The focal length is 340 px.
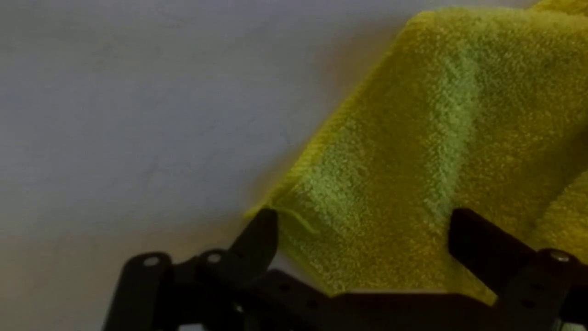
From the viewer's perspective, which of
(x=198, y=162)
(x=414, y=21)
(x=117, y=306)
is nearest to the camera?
(x=117, y=306)

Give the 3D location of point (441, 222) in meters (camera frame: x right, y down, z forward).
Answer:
(0.060, 0.023, 0.139)

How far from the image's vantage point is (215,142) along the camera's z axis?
5.89 inches

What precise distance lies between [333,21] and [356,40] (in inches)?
0.48

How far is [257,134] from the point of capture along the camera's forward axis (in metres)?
0.150

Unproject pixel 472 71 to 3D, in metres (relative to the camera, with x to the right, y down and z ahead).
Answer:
(0.067, -0.036, 0.128)

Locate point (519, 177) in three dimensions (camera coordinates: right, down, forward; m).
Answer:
(0.093, 0.004, 0.140)

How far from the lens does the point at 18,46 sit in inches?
5.47

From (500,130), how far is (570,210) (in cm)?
4.4

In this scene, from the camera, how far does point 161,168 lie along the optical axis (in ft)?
0.494

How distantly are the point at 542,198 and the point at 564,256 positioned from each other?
0.108ft

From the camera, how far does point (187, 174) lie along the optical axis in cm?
15.2

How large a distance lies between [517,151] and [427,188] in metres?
0.040

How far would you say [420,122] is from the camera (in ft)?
0.436

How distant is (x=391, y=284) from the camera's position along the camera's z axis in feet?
0.480

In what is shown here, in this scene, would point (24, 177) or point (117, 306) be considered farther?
point (24, 177)

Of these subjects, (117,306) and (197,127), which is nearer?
(117,306)

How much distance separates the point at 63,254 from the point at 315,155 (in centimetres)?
12.4

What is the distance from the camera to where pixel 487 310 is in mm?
80

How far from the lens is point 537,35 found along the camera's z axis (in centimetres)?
12.4

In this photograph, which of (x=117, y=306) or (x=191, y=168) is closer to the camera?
(x=117, y=306)

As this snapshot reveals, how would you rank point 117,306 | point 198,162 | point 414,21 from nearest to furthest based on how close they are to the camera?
point 117,306
point 414,21
point 198,162

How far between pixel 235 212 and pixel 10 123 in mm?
103
